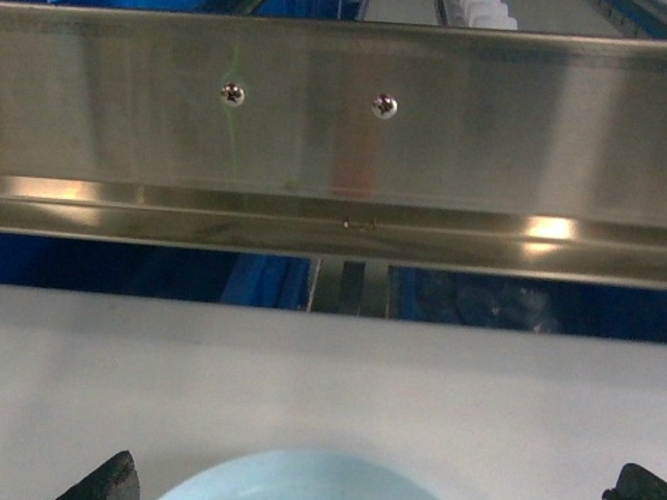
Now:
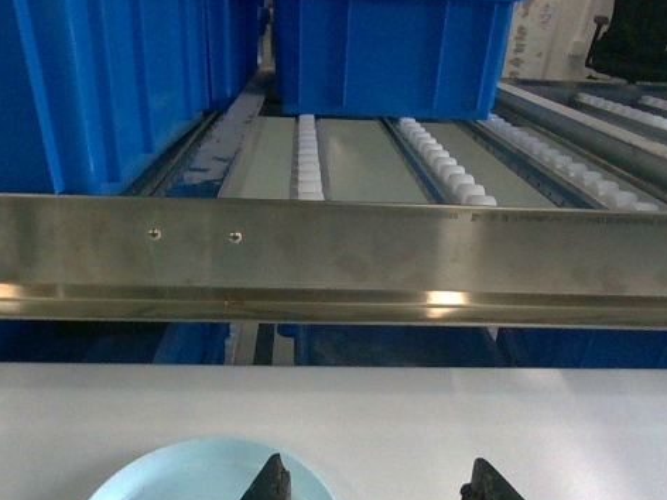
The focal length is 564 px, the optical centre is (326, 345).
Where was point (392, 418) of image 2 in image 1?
[591, 429]
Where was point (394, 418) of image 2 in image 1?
[595, 430]
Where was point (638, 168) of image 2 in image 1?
out of view
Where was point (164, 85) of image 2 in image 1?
out of view
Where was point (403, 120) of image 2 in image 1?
out of view
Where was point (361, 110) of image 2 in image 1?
out of view
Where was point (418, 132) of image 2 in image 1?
out of view
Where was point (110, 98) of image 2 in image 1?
out of view
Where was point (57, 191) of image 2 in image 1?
out of view
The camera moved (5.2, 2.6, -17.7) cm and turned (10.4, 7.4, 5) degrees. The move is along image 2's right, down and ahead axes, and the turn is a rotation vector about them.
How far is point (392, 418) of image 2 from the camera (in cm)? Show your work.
Same point in image 1: (591, 429)
Lens distortion: small
Without the rotation = (591, 429) rotated by (-10.4, -7.4, -5) degrees = (526, 510)
Disparity in x = 526 - 392 = 134 px
Pixels from centre = 526 - 326 = 200 px
Depth = (focal length * move right - pixels from centre * move ahead) / disparity = (564 * 5.2 - 200 * (-17.7)) / 134 = (2932.8 - (-3540)) / 134 = 6472.8 / 134 = 48.3 cm
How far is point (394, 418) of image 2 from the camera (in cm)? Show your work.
Same point in image 1: (595, 430)
Lens distortion: small
Without the rotation = (595, 430) rotated by (-10.4, -7.4, -5) degrees = (530, 510)
Disparity in x = 530 - 394 = 136 px
Pixels from centre = 530 - 326 = 204 px
Depth = (focal length * move right - pixels from centre * move ahead) / disparity = (564 * 5.2 - 204 * (-17.7)) / 136 = (2932.8 - (-3610.8)) / 136 = 6543.6 / 136 = 48.1 cm
